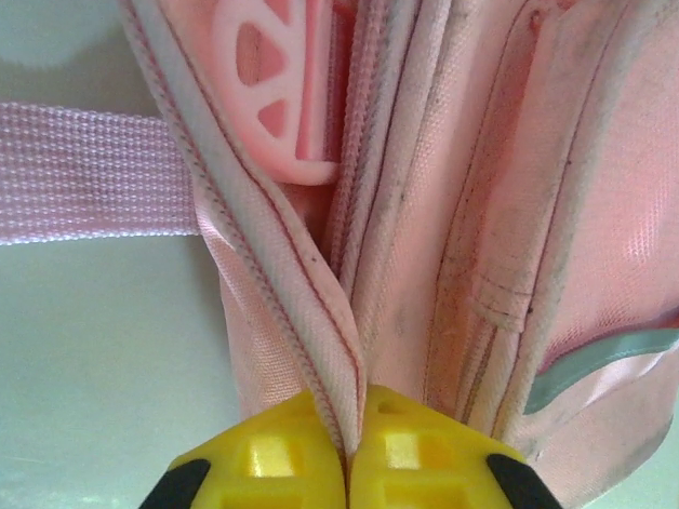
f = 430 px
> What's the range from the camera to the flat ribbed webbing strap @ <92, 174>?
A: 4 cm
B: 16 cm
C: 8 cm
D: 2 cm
C: 8 cm
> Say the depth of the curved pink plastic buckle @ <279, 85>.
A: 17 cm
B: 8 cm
B: 8 cm
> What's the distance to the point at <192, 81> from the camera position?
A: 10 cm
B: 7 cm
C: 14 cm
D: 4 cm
B: 7 cm
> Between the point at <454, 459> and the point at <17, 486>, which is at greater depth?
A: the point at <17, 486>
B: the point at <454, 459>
A: the point at <17, 486>
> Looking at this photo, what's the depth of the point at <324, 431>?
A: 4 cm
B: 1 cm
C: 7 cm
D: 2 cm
C: 7 cm
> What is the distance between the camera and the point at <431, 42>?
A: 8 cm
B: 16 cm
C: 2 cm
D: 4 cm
A: 8 cm
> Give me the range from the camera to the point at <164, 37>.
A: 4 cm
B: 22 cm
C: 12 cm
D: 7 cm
D: 7 cm
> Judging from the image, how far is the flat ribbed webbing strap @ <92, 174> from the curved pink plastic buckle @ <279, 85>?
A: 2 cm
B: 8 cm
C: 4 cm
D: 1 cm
C: 4 cm
